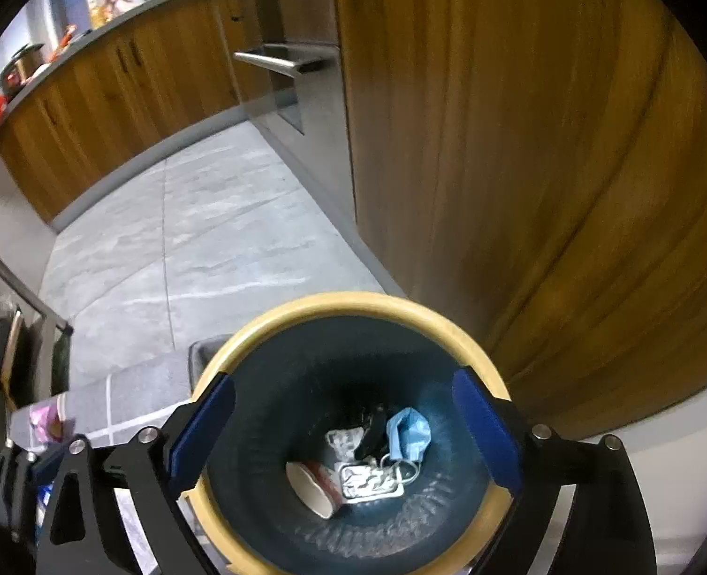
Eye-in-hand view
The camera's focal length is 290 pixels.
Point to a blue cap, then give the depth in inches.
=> No blue cap in view.
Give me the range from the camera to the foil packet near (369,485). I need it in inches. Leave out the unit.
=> 13.9
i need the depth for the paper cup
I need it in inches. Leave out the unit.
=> 11.9
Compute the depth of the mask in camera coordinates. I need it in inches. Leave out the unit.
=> 13.5
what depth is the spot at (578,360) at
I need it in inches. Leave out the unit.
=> 6.5
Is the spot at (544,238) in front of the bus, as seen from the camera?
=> No bus in this image.
